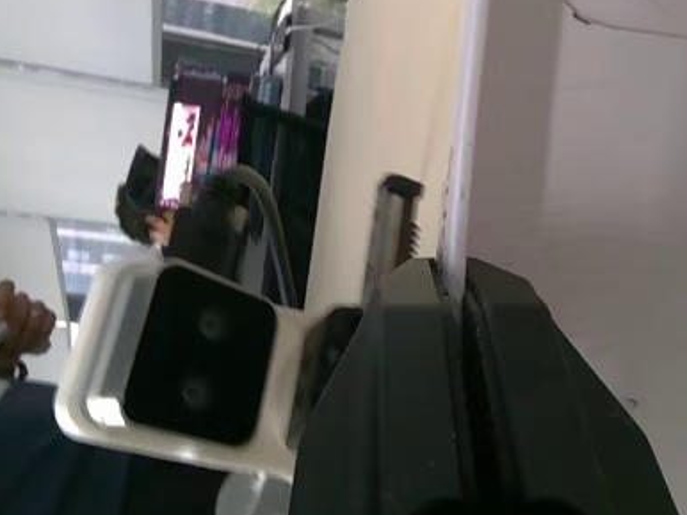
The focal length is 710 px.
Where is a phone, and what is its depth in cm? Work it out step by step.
Location: (184, 369)
Opposite edges: (77, 342), (296, 383)
Size in the image = sqrt((296 - 77)^2 + (383 - 342)^2) = 223 px
Physical size: about 5.8 cm
Depth = focal length * physical size / size in the image = 710 * 5.8 / 223 = 18.5 cm
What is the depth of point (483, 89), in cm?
9.0
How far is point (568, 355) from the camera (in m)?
0.07
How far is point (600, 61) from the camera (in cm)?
11.1
